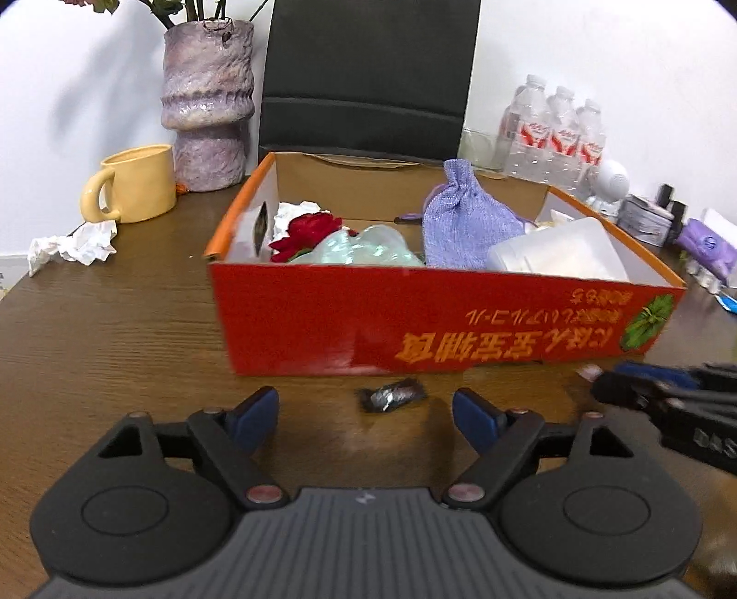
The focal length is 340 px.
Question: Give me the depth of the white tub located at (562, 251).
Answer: It's about 19.4cm away.

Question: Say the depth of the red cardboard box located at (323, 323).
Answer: 15.5cm, roughly.

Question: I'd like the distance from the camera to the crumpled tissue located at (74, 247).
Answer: Looks like 24.5cm.

